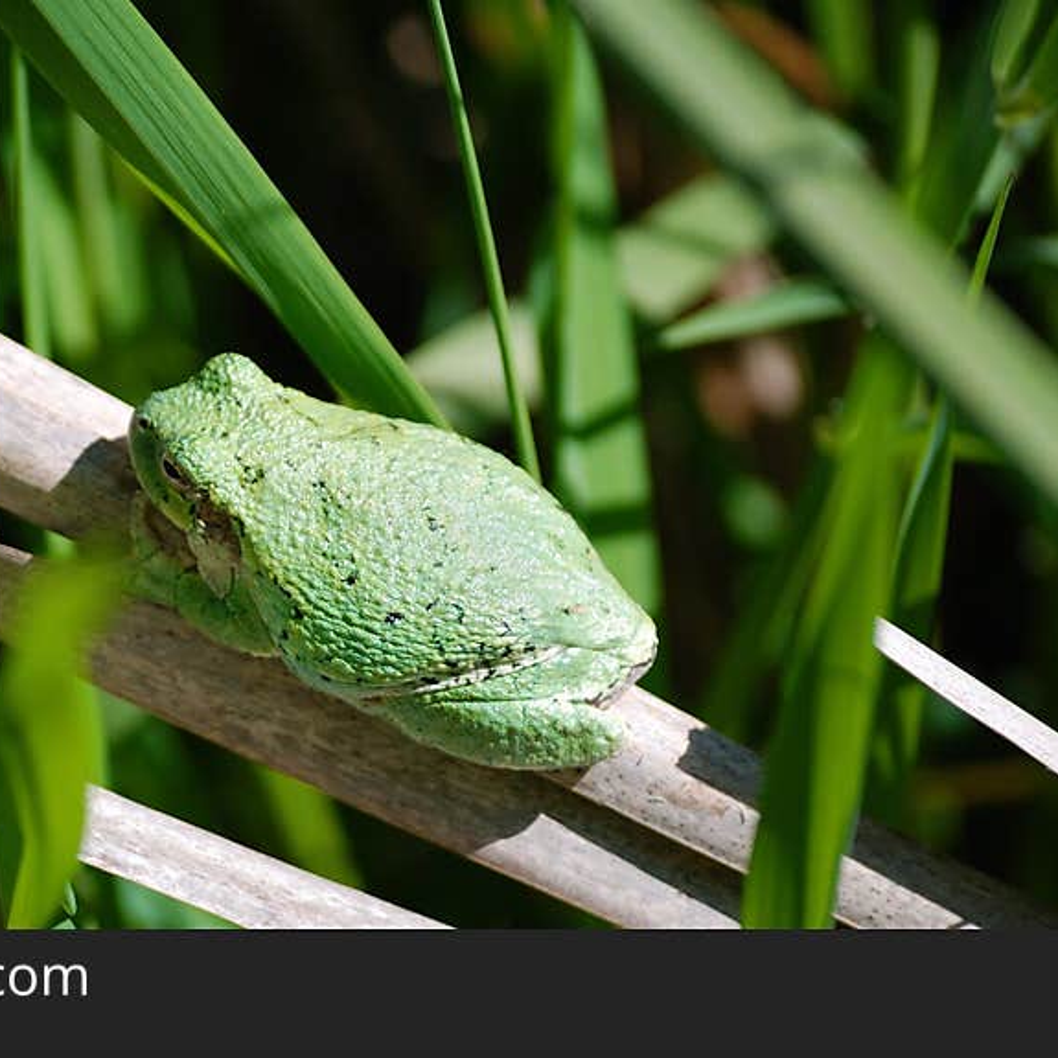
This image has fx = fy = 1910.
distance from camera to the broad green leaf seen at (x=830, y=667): 0.142 metres.
